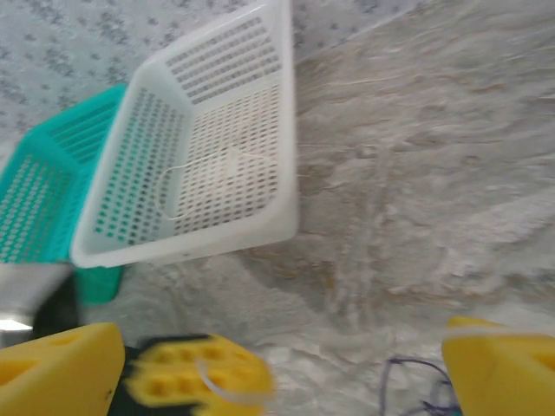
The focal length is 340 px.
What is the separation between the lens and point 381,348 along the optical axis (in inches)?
11.01

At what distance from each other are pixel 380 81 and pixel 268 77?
17.2 cm

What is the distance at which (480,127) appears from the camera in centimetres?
33.5

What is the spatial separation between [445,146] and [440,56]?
13.4cm

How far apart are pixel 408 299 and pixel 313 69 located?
358 millimetres

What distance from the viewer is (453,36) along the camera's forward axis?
40.8cm

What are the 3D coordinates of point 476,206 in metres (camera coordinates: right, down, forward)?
(0.177, -0.002, 0.301)

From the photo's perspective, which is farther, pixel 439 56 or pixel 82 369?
pixel 439 56

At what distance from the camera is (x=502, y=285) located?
263 mm

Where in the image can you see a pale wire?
[195, 178]

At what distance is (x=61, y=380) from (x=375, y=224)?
302 mm

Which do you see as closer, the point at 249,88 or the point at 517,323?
the point at 517,323

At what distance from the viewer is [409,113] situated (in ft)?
1.256

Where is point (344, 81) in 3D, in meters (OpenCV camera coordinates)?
(0.089, -0.173, 0.457)

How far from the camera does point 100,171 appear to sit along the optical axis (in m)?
0.416

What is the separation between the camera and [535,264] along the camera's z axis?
26.0 cm

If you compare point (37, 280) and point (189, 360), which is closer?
point (37, 280)

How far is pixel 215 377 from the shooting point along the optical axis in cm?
15.7
